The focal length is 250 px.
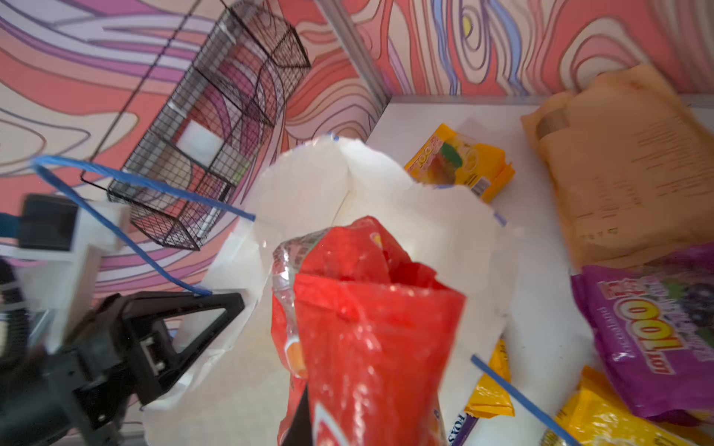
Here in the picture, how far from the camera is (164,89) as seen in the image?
43.4cm

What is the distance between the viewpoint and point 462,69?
52.5 cm

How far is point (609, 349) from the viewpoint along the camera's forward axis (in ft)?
0.786

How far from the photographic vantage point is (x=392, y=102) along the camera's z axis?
70.7 centimetres

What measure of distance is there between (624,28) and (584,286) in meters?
0.338

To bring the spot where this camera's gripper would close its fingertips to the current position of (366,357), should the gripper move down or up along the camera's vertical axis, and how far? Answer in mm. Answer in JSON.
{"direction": "up", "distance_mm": 24}

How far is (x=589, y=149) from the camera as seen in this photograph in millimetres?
349

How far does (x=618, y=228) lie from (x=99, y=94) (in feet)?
2.465

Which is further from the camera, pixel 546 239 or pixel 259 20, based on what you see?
pixel 259 20

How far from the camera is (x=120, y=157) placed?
0.425 meters

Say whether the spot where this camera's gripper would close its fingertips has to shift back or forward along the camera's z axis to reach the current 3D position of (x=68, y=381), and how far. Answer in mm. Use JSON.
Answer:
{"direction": "forward", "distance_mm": 44}

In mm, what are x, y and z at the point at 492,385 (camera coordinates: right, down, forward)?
(165, 169, 275)

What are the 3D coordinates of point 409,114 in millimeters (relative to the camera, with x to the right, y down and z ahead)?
(169, -255, 630)

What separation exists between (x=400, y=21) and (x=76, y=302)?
0.636 m

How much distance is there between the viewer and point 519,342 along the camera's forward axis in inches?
12.90

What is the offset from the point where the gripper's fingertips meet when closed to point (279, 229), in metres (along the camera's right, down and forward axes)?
(-0.054, -0.045, 0.123)

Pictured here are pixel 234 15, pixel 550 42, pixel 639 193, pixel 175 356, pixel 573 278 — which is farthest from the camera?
pixel 234 15

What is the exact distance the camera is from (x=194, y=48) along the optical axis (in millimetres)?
439

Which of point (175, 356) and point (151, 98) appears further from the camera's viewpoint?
point (151, 98)

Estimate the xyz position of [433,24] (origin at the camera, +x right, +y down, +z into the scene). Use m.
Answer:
(0.176, -0.358, 0.483)

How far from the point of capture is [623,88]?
1.118 feet

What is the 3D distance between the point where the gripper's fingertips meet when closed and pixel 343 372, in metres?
0.045

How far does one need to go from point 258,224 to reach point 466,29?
1.665 ft

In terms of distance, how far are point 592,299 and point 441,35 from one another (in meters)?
0.484

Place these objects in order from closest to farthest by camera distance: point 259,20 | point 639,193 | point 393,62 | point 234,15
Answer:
point 639,193 < point 234,15 < point 259,20 < point 393,62

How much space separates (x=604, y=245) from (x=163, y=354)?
485mm

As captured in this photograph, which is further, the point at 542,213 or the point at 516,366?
the point at 542,213
